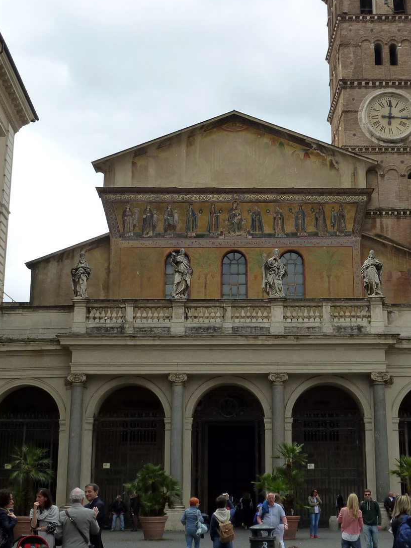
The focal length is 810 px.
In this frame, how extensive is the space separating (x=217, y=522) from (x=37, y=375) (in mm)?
14295

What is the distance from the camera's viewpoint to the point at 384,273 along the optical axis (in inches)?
1221

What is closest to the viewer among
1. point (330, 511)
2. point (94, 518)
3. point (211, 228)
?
point (94, 518)

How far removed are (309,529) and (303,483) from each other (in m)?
2.28

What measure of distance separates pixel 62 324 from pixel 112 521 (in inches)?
251

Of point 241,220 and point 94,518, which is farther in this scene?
point 241,220

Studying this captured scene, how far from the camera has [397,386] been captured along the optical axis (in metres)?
25.3

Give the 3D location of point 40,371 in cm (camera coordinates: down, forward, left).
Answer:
(308, 2587, 520)

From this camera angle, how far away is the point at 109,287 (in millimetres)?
30034

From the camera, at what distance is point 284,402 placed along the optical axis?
2483 centimetres

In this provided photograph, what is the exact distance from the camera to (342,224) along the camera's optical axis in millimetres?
30351

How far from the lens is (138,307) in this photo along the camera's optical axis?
83.6 feet

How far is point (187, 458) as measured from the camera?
2448 centimetres

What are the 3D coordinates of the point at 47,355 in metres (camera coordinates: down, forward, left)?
(2.59, 25.89, 4.99)

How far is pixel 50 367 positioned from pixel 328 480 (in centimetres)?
950

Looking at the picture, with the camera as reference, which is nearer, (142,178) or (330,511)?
(330,511)

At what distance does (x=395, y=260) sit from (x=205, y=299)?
913 centimetres

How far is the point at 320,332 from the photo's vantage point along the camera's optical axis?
2493 cm

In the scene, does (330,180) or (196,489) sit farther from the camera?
(330,180)

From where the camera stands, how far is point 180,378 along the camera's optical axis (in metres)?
24.8

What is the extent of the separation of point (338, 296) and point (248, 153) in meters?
6.72

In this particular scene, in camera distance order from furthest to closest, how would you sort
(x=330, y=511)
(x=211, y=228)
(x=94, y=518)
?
1. (x=211, y=228)
2. (x=330, y=511)
3. (x=94, y=518)

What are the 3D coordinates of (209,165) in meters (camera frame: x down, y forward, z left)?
(-4.17, 31.27, -0.18)
